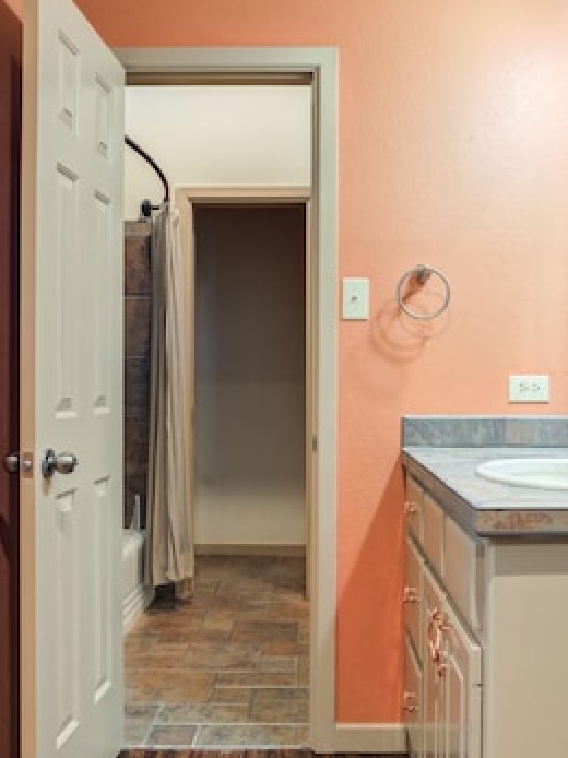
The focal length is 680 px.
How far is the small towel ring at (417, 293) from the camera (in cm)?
203.5
